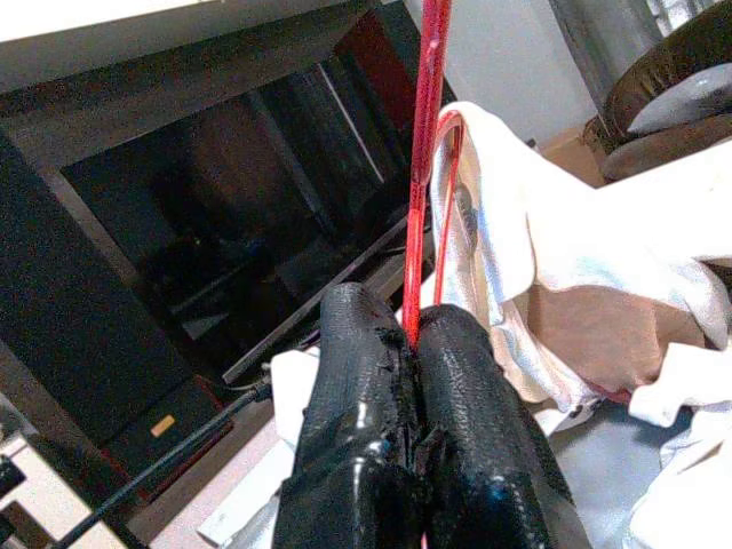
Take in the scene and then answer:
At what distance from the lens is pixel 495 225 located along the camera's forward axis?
0.818ft

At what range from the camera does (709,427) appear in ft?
0.765

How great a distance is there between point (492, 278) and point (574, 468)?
0.474 ft

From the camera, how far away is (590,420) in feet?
1.060

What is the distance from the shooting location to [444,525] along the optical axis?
2.27 inches

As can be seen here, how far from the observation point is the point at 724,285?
0.860ft

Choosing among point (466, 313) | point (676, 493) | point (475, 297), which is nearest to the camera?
point (466, 313)

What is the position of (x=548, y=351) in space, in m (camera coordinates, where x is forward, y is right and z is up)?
(0.292, 0.118, -0.051)

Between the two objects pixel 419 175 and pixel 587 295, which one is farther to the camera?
pixel 587 295

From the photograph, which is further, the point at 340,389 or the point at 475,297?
the point at 475,297

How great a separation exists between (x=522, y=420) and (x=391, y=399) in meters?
0.019

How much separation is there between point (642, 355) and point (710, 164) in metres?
0.454

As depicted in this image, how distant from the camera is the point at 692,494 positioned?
0.210 meters

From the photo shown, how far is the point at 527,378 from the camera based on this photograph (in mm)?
300

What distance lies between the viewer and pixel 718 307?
0.862 feet

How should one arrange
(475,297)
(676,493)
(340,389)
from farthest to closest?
(475,297) > (676,493) > (340,389)

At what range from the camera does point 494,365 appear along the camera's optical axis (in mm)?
73

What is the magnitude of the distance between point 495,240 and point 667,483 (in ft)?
0.472

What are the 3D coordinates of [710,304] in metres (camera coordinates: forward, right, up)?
(0.260, 0.198, -0.018)

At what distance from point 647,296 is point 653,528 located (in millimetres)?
116

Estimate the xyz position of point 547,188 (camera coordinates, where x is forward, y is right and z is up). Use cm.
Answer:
(25.5, 10.2, 4.7)

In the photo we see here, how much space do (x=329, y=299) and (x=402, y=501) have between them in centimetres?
4.3

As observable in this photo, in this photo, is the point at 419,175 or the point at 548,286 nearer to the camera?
the point at 419,175
